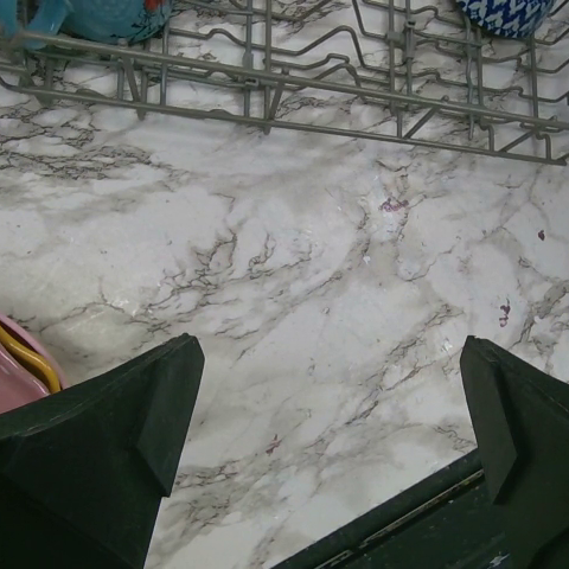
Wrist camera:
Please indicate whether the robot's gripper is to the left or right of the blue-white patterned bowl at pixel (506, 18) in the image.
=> left
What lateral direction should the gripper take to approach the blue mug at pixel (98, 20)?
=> left
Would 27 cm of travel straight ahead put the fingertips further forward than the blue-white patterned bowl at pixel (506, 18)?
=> no
